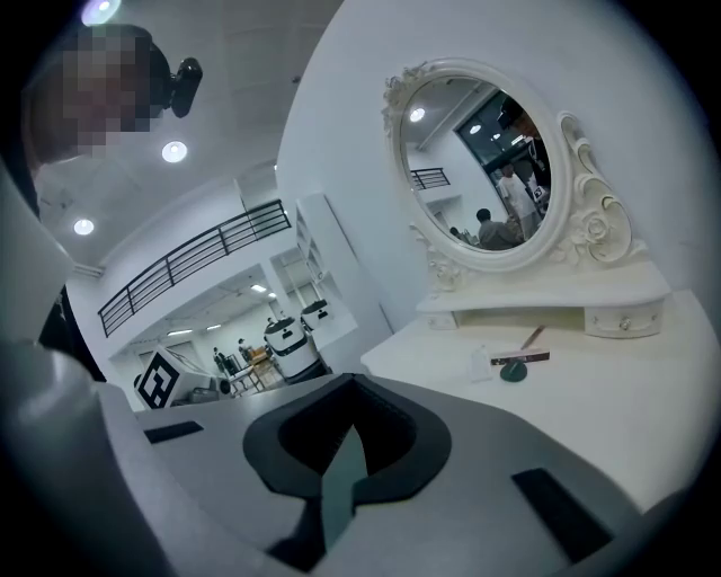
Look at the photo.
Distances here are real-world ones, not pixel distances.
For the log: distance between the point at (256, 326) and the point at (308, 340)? 8.5 ft
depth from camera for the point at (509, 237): 1.3 ft
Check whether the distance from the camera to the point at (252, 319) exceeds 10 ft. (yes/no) yes
